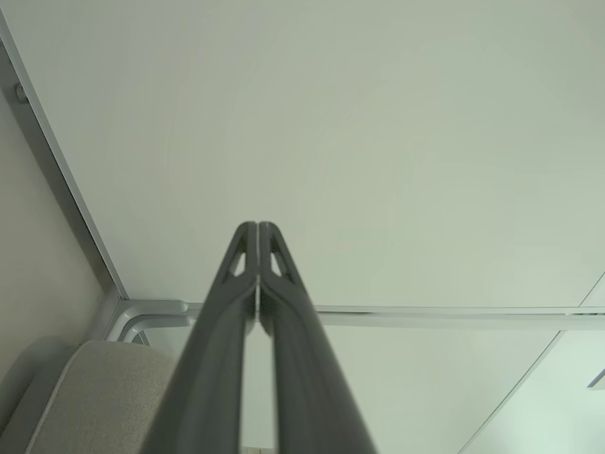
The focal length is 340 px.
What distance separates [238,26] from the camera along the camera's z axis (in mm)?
467

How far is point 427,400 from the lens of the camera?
115.9cm

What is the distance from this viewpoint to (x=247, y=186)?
645 millimetres

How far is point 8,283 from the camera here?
0.54m

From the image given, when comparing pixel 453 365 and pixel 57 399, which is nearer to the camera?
pixel 57 399

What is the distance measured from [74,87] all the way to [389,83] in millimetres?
510

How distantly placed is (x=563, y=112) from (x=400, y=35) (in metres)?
0.28

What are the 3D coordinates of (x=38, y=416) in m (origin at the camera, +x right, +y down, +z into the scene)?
(-0.437, 0.321, 0.502)

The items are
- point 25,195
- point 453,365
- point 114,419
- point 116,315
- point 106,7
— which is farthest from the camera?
point 453,365

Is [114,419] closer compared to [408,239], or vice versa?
[114,419]

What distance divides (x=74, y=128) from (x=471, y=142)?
26.93 inches

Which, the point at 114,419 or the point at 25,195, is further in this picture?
the point at 25,195

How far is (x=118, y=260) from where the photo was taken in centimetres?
75.7

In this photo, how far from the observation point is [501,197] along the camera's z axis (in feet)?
2.17

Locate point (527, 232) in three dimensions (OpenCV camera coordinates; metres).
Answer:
(0.431, 0.010, 0.716)

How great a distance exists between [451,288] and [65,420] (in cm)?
81.1

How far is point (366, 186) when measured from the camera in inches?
25.55

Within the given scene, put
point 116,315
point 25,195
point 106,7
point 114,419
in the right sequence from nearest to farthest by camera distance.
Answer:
1. point 106,7
2. point 114,419
3. point 25,195
4. point 116,315

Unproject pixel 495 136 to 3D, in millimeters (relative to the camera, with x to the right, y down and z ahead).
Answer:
(308, -146, 584)

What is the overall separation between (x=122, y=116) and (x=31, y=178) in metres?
0.26

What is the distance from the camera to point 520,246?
0.74 m

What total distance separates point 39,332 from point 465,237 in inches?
34.83

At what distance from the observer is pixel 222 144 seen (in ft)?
1.92
